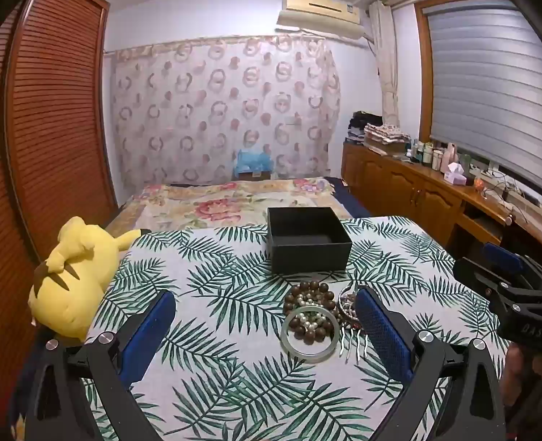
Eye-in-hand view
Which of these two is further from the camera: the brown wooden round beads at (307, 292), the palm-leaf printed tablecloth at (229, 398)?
The brown wooden round beads lies farther out.
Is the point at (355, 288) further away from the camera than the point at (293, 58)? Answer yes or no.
no
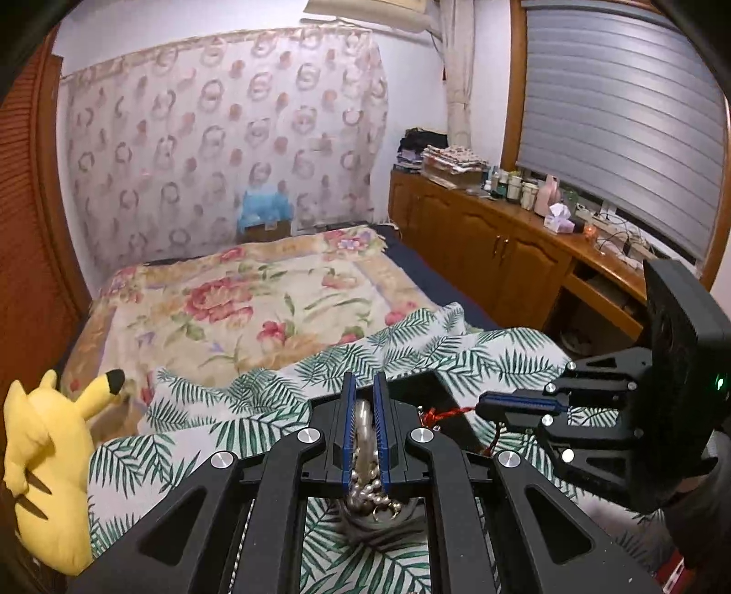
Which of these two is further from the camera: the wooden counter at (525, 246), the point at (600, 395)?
The wooden counter at (525, 246) lies farther out.
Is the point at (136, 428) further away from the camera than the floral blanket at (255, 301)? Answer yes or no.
no
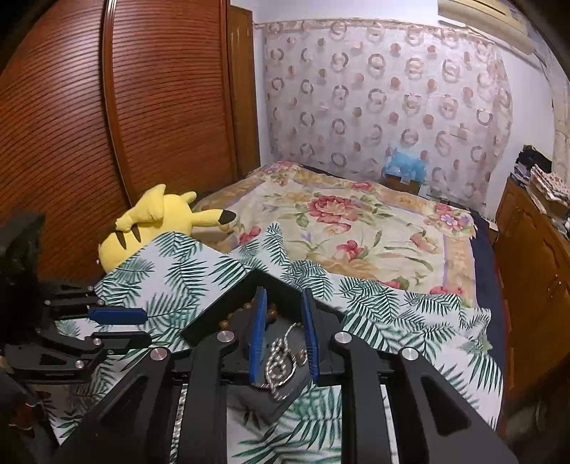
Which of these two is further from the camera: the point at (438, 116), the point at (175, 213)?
The point at (438, 116) lies farther out.
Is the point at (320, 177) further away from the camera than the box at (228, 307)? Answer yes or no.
yes
